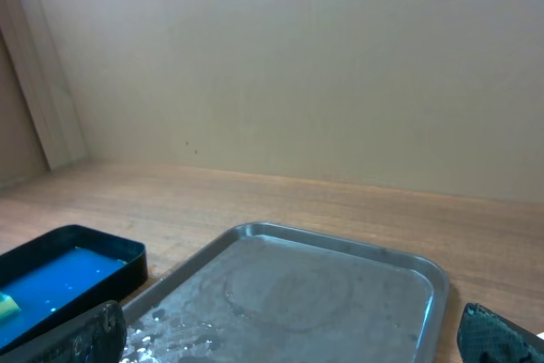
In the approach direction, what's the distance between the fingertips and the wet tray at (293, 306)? Close to 21.3 centimetres.
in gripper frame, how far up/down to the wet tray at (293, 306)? The gripper should go 19.4 centimetres down.
